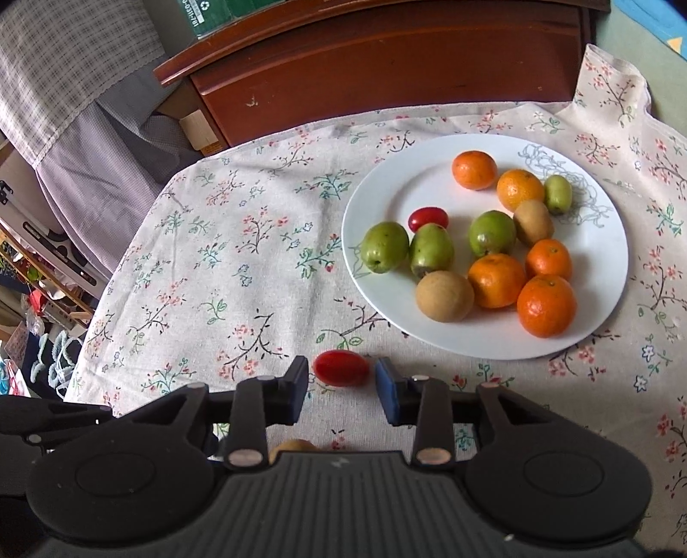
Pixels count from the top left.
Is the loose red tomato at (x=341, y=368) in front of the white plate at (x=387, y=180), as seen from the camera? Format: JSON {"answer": true}
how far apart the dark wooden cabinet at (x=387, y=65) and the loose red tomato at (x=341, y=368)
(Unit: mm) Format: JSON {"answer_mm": 285}
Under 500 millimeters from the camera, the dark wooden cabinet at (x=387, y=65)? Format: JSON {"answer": true}
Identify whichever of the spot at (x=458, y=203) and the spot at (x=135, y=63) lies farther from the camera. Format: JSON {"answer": "spot at (x=135, y=63)"}
